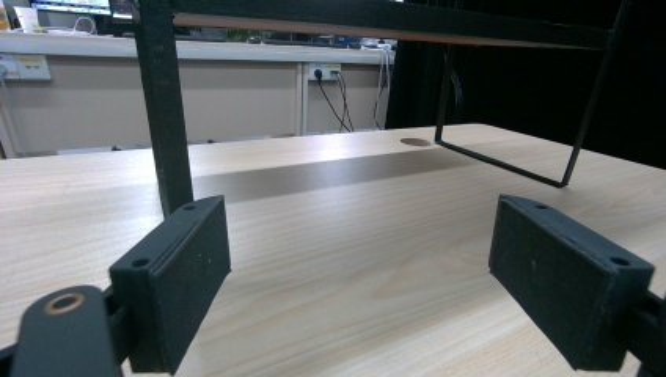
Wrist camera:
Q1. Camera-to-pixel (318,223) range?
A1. 25.5 centimeters

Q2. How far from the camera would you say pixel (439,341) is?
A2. 15.6 centimeters

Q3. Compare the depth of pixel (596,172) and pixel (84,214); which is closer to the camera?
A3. pixel (84,214)

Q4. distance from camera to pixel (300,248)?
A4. 22.3 centimeters

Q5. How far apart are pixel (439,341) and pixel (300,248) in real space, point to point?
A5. 10.2 centimeters

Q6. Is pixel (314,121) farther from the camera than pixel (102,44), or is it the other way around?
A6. pixel (314,121)

